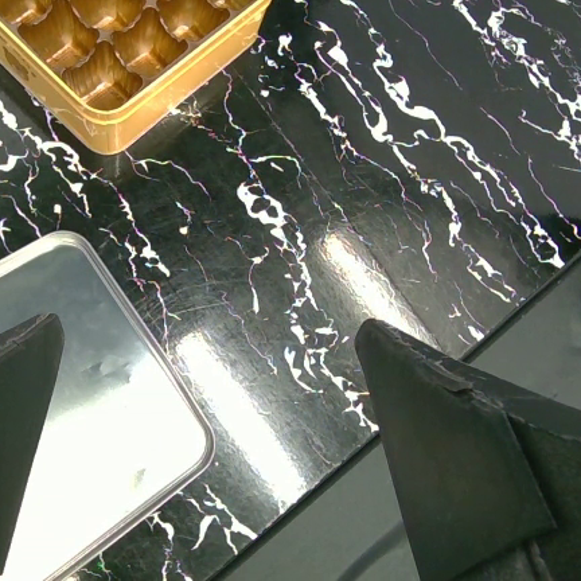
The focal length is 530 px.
1. Which half of the photo would a careless crop have to discard to lose the part of the silver tray at (x=127, y=436), right or left?
Left
2. Suppose the picture is shown in a mirror. Does the silver tray at (x=127, y=436) then appear on the left?
No
